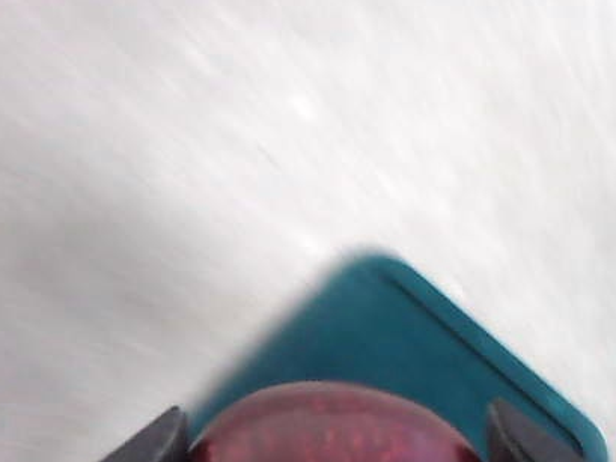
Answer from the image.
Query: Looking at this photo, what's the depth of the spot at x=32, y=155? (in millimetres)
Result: The spot at x=32, y=155 sits about 381 mm away.
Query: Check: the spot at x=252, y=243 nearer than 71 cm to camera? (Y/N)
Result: Y
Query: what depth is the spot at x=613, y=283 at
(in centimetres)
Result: The camera is 37.0 cm from the spot at x=613, y=283.
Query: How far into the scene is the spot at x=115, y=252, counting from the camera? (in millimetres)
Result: Somewhere near 360 mm.
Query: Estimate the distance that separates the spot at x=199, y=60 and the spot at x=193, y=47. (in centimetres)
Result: My estimate is 1.1 cm.
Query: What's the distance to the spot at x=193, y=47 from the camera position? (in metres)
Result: I'd estimate 0.422 m.
